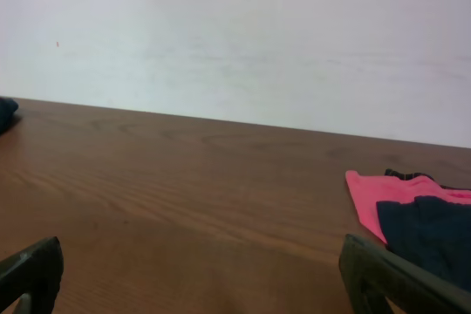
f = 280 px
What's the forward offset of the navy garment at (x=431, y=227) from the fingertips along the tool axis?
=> About 0.185 metres
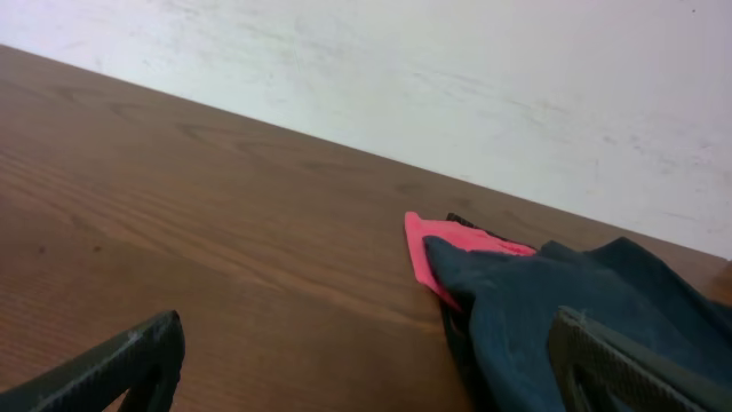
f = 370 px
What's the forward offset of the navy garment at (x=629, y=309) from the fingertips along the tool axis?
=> About 0.175 metres
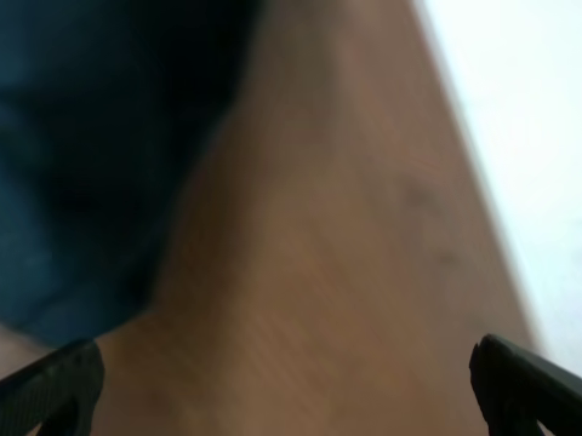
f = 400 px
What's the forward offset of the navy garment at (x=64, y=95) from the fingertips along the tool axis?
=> About 0.083 metres
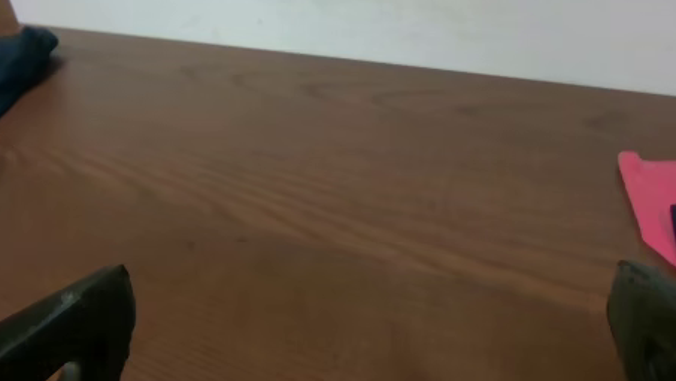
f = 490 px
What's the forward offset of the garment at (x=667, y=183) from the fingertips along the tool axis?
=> About 0.275 metres
